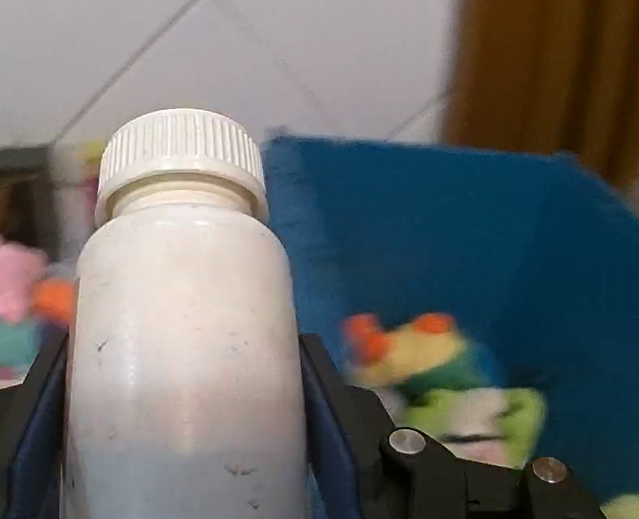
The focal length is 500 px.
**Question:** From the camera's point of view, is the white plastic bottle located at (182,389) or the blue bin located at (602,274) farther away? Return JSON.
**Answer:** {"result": "blue bin"}

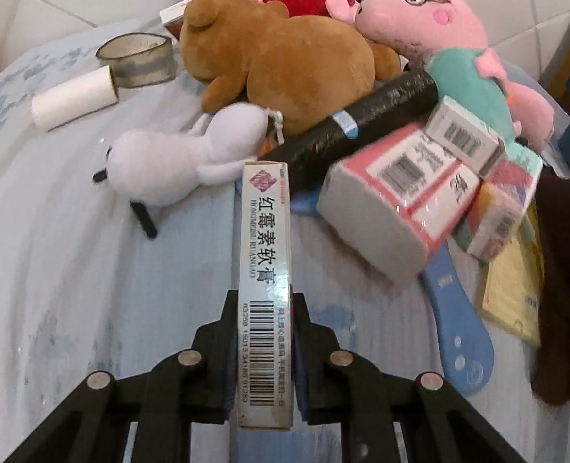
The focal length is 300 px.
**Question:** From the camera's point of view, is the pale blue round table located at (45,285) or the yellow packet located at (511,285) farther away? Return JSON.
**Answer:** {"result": "yellow packet"}

